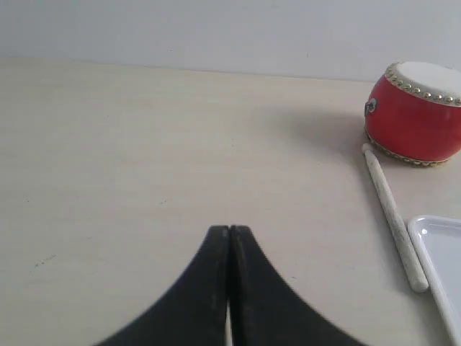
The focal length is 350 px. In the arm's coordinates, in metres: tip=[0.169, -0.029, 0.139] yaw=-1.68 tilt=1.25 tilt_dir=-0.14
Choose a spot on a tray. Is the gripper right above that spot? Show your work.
Tray: at (440, 241)
Where the gripper would land: below the image
Error right in the image: about 0.230 m
Error up in the image: about 0.156 m
Image right, in the arm's axes = (cos(yaw), sin(yaw)) = (cos(-1.68), sin(-1.68)) = (-0.109, -0.994)
Image up, in the arm's axes = (-sin(yaw), cos(yaw)) = (0.994, -0.109)
Move = error right * image right + error up * image up = 0.230 * (-0.109, -0.994) + 0.156 * (0.994, -0.109) = (0.130, -0.246) m
Goal = tip + move = (0.169, -0.029) + (0.130, -0.246) = (0.299, -0.275) m
Length of the move = sqrt(0.130^2 + (-0.246)^2) = 0.278 m
Lined up (within 0.02 m)? 0.278 >= 0.02, so no
